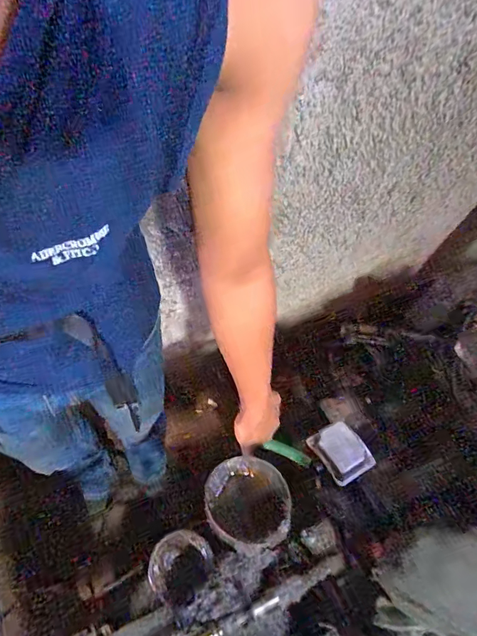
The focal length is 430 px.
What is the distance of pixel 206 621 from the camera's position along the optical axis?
0.49 meters

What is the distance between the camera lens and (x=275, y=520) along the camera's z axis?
56.3 cm

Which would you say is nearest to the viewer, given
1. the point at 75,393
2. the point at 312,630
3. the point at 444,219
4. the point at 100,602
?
the point at 312,630

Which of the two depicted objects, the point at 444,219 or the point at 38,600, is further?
the point at 444,219

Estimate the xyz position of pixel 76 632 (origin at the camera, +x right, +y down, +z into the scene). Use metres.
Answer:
(-0.382, 0.743, 1.006)

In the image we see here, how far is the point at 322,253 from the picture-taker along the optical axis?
1.20 m

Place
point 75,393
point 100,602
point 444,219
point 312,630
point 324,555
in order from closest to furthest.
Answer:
1. point 312,630
2. point 324,555
3. point 75,393
4. point 100,602
5. point 444,219

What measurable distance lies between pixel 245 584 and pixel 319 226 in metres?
0.83

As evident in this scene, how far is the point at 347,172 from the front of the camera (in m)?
0.99

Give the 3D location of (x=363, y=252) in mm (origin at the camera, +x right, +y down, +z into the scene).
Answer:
(373, -197, 1275)

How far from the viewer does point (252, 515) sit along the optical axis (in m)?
0.58

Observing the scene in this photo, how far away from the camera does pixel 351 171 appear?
39.18 inches

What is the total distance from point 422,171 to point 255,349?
0.87m

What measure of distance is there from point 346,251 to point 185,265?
494mm

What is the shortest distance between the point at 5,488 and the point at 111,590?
410 mm

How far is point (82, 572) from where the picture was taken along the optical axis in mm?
1073

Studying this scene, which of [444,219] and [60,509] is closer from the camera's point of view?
[60,509]

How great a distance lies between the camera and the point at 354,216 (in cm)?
114.0

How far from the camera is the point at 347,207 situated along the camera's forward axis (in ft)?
3.60

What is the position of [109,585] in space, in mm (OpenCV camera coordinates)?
(-321, 664, 1061)

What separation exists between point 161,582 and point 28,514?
2.529 ft

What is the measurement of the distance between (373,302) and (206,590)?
3.373ft

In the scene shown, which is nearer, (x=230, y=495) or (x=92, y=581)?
(x=230, y=495)
